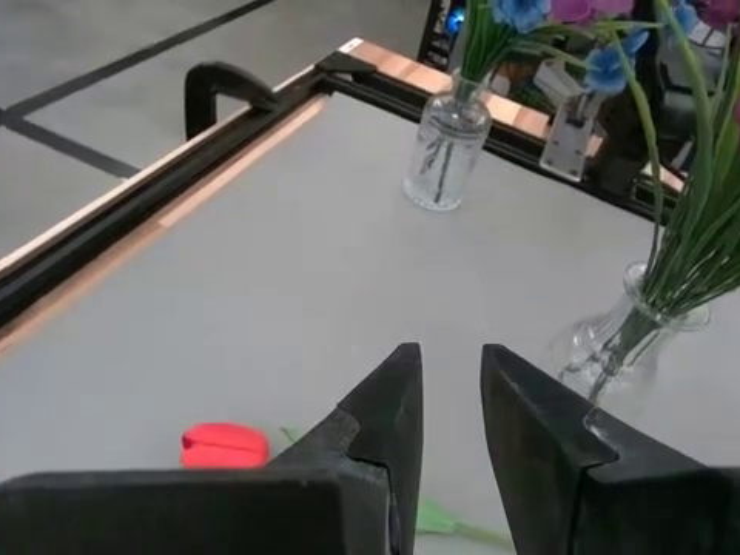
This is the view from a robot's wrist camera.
sensor-to-point at (242, 33) distance: 277.4 cm.
sensor-to-point at (356, 228) distance: 45.9 cm.
sensor-to-point at (270, 290) distance: 39.2 cm.
sensor-to-point at (272, 238) distance: 43.2 cm.
sensor-to-point at (82, 199) distance: 167.3 cm.
sensor-to-point at (413, 464) distance: 7.7 cm.
